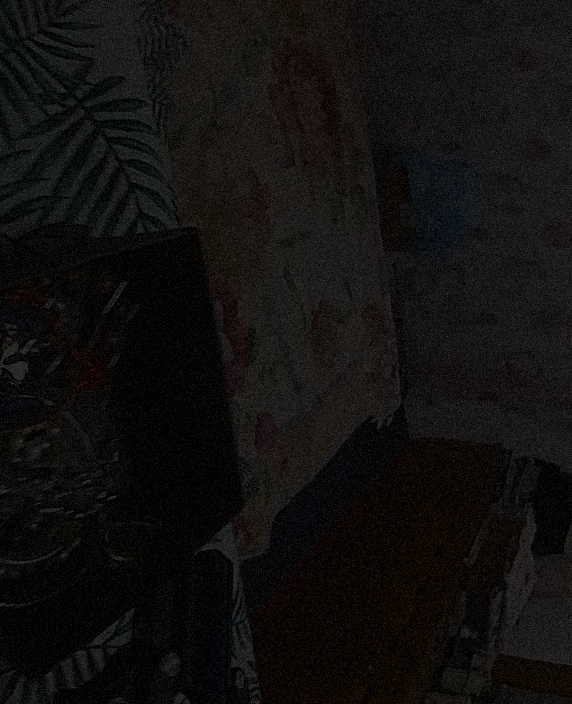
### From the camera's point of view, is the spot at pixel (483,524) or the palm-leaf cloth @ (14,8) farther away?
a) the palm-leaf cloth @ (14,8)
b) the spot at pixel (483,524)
b

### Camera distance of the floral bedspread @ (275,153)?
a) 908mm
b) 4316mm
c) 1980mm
a

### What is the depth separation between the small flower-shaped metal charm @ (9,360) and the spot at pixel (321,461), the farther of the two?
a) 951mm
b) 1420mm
a

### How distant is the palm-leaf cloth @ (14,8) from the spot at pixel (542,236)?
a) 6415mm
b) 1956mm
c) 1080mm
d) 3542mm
b

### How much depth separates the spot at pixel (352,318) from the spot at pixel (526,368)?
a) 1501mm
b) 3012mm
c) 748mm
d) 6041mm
c

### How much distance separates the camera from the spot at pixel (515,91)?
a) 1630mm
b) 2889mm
a

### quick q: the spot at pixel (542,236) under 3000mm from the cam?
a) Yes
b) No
a

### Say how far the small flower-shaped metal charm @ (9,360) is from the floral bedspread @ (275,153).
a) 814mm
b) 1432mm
a

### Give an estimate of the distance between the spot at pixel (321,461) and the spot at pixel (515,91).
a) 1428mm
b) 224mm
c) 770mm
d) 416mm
a

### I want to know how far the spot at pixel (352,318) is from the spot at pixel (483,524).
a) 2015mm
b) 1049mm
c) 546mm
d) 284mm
b

